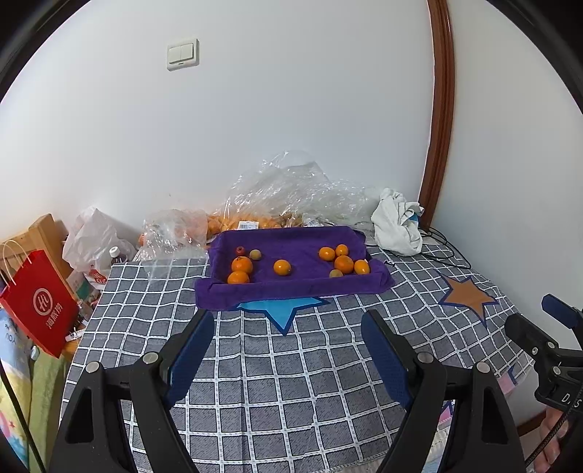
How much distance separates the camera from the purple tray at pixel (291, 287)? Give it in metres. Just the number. 0.395
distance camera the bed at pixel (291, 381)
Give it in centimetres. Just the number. 26.6
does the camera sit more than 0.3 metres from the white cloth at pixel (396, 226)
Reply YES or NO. YES
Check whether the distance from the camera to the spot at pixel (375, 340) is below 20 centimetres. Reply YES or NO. YES
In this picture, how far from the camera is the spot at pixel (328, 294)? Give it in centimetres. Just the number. 41.3
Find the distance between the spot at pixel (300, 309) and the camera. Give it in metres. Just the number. 0.387
